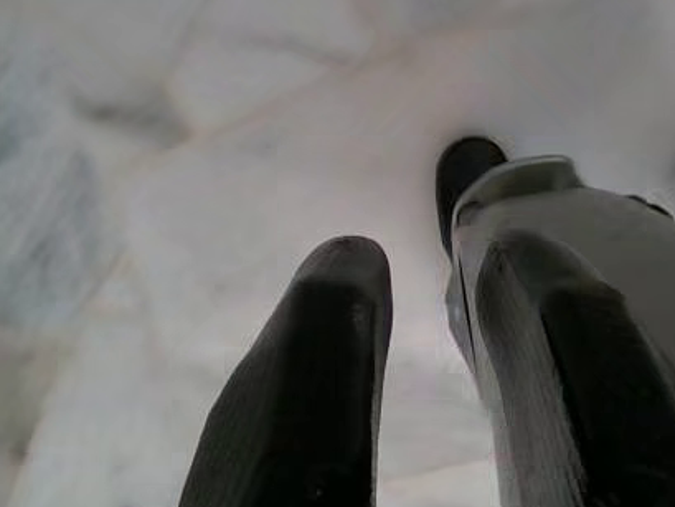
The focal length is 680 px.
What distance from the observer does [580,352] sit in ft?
0.22

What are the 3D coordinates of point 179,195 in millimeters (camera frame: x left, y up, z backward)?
(157, 58, -678)

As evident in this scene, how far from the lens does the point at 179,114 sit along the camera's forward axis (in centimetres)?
65.8

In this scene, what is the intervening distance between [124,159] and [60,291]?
16.0 centimetres

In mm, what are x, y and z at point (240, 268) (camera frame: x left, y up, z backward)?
(97, -15, -686)

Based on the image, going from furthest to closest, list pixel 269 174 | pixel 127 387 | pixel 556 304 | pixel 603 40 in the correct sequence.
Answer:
pixel 127 387 > pixel 269 174 > pixel 603 40 > pixel 556 304

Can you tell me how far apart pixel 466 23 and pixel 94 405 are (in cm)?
55.2

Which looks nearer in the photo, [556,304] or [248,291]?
[556,304]

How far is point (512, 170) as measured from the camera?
347 millimetres

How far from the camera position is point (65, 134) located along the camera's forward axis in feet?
2.24

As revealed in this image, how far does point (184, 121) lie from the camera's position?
25.95 inches

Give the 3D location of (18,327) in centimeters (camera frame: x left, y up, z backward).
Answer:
(33.8, -7.8, -74.5)

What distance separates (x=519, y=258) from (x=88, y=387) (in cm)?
73.4

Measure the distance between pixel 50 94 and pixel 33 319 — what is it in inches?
9.36

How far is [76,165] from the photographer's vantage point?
0.69 metres

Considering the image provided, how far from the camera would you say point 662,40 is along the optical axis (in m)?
0.57

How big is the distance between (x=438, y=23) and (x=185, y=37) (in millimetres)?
239

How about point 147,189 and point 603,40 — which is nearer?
point 603,40

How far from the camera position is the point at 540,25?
587mm

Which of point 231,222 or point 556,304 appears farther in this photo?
point 231,222

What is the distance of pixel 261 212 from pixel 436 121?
19.3 cm

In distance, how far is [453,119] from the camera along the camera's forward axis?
24.34 inches

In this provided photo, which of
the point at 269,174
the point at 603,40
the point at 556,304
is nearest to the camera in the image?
the point at 556,304
